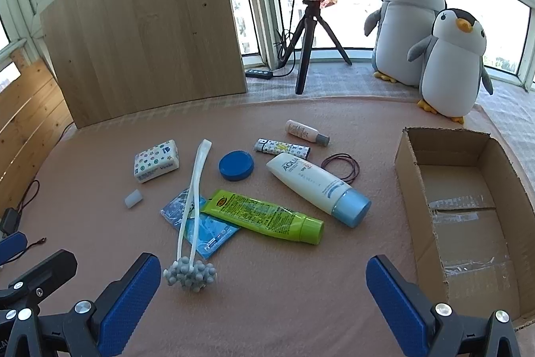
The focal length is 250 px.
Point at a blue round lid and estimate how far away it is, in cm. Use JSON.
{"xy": [235, 166], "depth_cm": 34.6}
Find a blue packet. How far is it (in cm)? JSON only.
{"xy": [216, 231], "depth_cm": 29.2}
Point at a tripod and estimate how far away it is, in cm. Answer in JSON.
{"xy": [308, 23], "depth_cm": 40.3}
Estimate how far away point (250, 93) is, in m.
0.499
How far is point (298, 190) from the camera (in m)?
0.297
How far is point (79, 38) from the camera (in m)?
0.410
